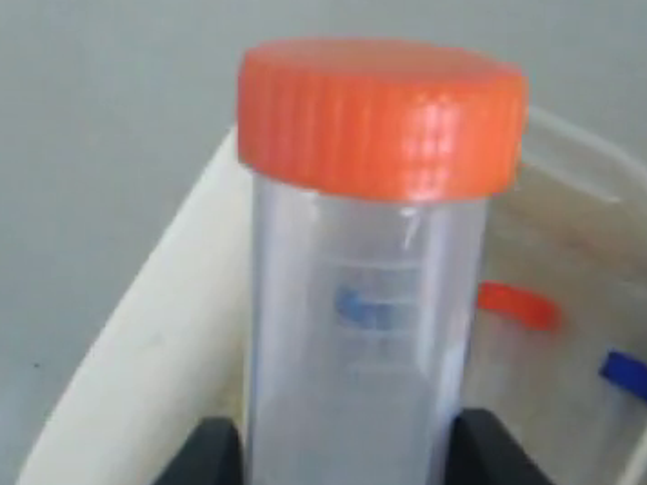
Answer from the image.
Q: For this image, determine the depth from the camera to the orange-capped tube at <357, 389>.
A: Its depth is about 11.5 centimeters.
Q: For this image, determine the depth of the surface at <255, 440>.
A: Its depth is about 10.7 centimeters.
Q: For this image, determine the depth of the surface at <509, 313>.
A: Its depth is about 40.8 centimeters.
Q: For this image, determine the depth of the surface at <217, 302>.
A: Its depth is about 37.4 centimeters.
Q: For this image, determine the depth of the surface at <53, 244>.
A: Its depth is about 55.9 centimeters.
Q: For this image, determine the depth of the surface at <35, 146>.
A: Its depth is about 59.3 centimeters.
